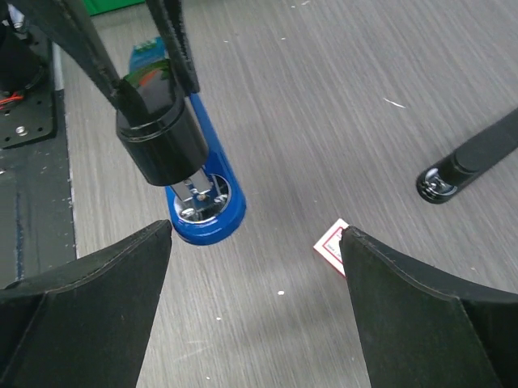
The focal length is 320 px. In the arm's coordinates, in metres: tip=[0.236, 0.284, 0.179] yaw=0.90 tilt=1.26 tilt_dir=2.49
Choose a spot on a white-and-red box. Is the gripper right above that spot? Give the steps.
White-and-red box: at (328, 246)
Where the gripper would land: (268, 277)
Offset right in the picture ≈ 0.056 m
Offset up in the picture ≈ 0.026 m
Picture right, in the arm's axes = (cos(yaw), sin(yaw)) = (cos(0.90), sin(0.90)) = (0.622, 0.783)
Picture up, in the arm's axes = (-sin(yaw), cos(yaw)) = (-0.783, 0.622)
Move = offset right · picture right + offset up · picture up = 0.056 · (0.622, 0.783) + 0.026 · (-0.783, 0.622) = (0.014, 0.060) m
New position = tip + move = (0.236, 0.284) + (0.014, 0.060) = (0.250, 0.344) m
Distance to move = √(0.014² + 0.060²) = 0.062 m
Lined up (within 0.02 m)? 0.062 ≥ 0.02, so no
